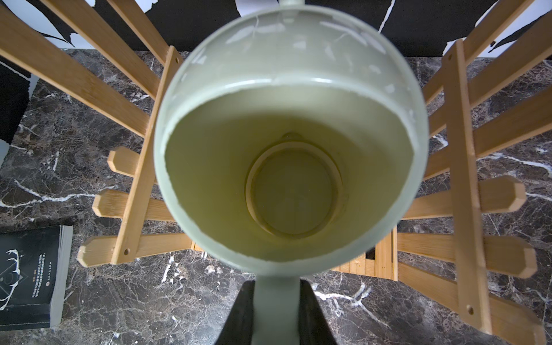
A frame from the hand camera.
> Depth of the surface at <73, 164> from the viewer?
Approx. 37.8 cm
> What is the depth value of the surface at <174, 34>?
Approx. 38.0 cm
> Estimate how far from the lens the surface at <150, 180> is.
Approx. 19.5 cm
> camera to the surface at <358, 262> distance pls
Approx. 25.4 cm
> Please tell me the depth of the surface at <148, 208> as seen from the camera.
Approx. 20.0 cm
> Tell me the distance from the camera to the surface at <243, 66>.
Approx. 6.6 cm
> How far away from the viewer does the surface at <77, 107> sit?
Approx. 40.9 cm
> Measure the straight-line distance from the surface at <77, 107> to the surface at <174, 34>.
Approx. 25.4 cm
